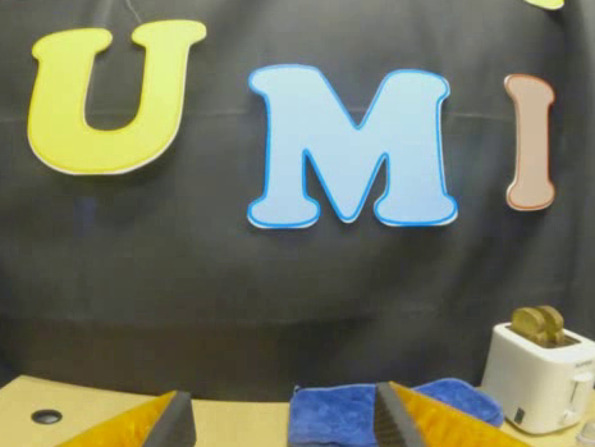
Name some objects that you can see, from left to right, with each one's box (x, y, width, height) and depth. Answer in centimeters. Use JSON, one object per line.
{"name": "yellow letter U", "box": [27, 20, 179, 154], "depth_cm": 65.0}
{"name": "blue letter M", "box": [248, 64, 210, 164], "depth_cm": 69.5}
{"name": "brown letter I", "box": [504, 74, 51, 137], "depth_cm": 73.5}

